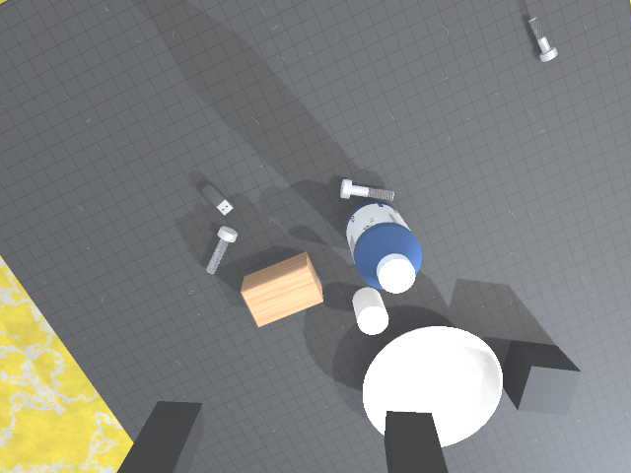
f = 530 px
Prompt: Depth to the block at <282, 290>, please.
Response: 53.2 centimetres

Prompt: Check: the bowl at <435, 380> nearer than 40 centimetres to camera? Write 1 for yes and 0 for no.
Response: 0

Prompt: In this picture, how far from the camera is the bottle at <383, 246>?
Response: 44.9 centimetres

